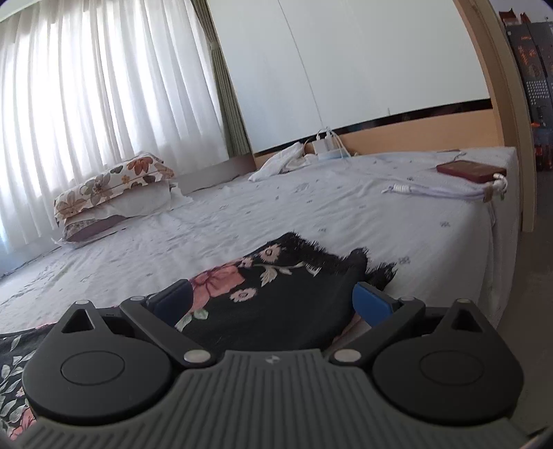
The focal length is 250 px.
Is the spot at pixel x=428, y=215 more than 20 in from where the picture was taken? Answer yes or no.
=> No.
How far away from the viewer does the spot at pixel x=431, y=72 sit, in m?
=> Maybe 0.579 m.
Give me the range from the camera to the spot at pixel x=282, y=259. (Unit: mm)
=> 266 mm.
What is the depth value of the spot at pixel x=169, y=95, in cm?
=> 163.8 cm.
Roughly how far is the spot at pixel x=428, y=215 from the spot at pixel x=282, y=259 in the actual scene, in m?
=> Estimated: 0.177 m.
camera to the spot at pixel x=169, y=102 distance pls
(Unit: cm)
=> Roughly 164.2 cm.
